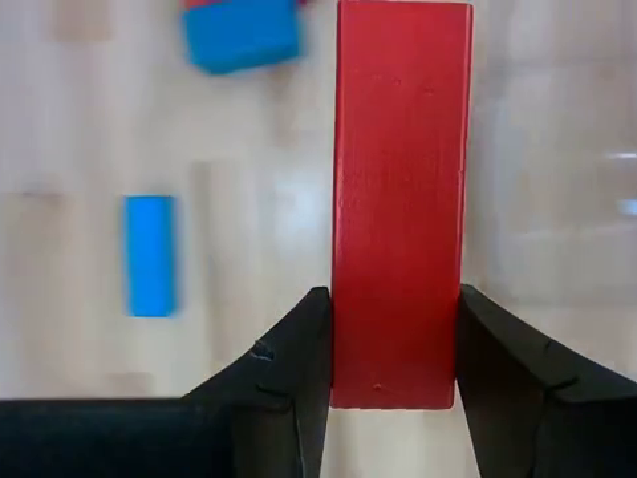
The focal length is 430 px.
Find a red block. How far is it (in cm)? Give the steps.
Pixel: (405, 40)
Opposite edges: (335, 203), (462, 207)
Span in the image = √((462 - 335)² + (207 - 203)²) = 127 px
Real span ≈ 2.8 cm
Depth = focal length · real span / span in the image = 430 · 2.8 / 127 = 9.5 cm
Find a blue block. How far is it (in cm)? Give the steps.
Pixel: (243, 32)
Opposite edges: (187, 43), (297, 24)
Span in the image = √((297 - 187)² + (43 - 24)²) = 112 px
Real span ≈ 6.1 cm
Depth = focal length · real span / span in the image = 430 · 6.1 / 112 = 23.4 cm
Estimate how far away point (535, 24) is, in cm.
25.0
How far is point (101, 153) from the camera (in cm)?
27.0
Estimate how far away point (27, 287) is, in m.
0.28
